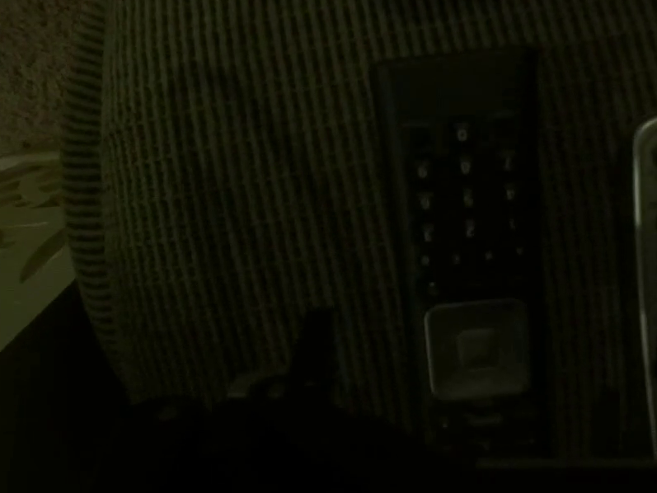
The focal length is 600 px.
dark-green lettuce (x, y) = Not in frame
